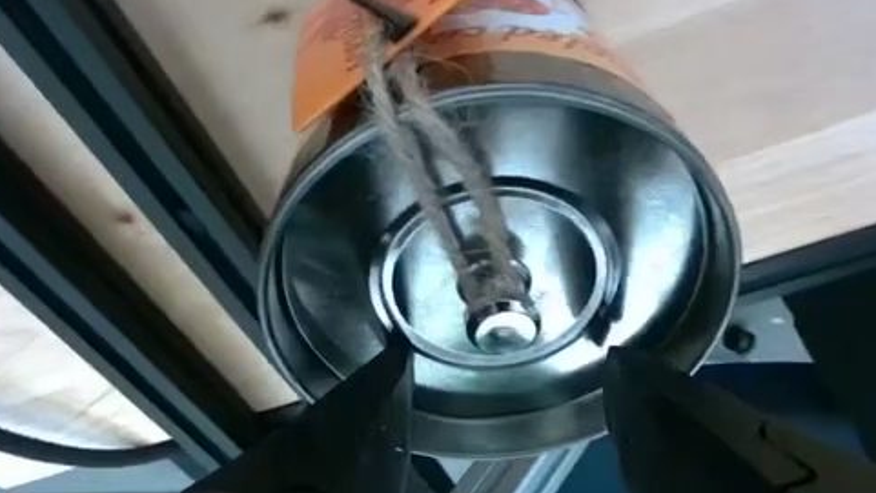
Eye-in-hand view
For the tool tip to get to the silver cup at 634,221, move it 1.9 centimetres right, 2.9 centimetres up and 0.7 centimetres back.
